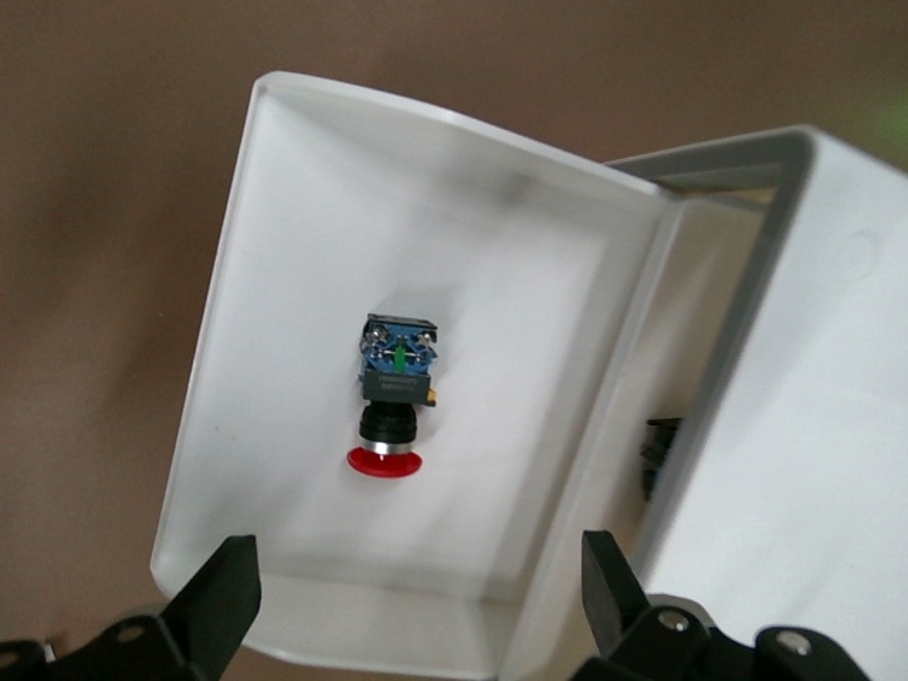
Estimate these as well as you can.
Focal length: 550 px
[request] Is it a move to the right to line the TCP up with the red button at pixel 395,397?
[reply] no
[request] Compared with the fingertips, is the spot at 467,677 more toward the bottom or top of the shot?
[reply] bottom
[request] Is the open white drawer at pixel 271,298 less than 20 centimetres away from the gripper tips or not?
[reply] yes
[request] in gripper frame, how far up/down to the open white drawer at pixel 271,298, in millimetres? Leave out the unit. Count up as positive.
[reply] 69
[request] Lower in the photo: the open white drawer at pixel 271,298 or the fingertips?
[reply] the fingertips
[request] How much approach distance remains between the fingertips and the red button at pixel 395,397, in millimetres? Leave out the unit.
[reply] 113
